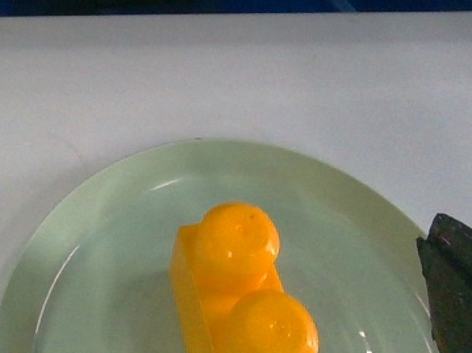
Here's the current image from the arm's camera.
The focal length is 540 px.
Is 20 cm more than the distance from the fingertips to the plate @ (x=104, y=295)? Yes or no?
Yes
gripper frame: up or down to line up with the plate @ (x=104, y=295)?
Down
